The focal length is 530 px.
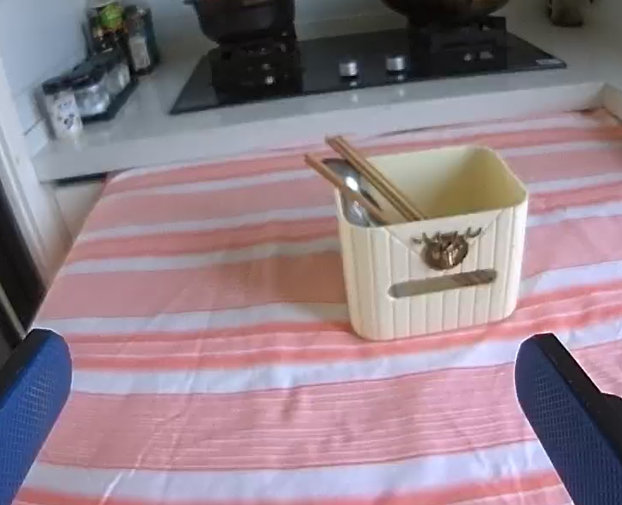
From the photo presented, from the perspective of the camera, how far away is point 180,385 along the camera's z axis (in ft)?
1.538

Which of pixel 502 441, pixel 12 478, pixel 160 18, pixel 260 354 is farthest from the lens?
pixel 160 18

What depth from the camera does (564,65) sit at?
2.952 feet

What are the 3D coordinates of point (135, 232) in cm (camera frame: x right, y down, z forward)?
(-23.8, -2.4, 69.7)

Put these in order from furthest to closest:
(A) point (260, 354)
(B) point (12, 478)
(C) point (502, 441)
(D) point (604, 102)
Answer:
(D) point (604, 102) > (A) point (260, 354) > (C) point (502, 441) > (B) point (12, 478)

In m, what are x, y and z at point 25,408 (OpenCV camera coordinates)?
(-0.055, 0.032, 0.090)

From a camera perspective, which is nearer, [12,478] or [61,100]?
[12,478]

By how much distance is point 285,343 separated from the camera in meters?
0.498

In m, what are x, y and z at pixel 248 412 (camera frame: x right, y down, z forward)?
(-0.052, 0.137, 0.438)

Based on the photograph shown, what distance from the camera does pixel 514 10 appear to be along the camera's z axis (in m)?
1.288

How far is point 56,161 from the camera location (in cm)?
85.9

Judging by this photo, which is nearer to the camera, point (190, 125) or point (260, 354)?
point (260, 354)

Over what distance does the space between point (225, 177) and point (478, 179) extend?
16.17 inches

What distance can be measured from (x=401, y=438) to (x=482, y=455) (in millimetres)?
66

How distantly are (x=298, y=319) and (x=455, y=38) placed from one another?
75.5 cm

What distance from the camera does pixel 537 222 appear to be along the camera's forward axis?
0.598 meters

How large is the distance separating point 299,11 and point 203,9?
382 mm

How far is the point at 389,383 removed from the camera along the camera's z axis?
445 millimetres

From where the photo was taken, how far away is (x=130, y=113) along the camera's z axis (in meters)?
0.969

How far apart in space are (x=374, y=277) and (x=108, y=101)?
768 millimetres

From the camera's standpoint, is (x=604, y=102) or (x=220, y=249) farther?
(x=604, y=102)

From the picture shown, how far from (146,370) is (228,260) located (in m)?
0.180

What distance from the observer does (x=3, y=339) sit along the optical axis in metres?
1.008
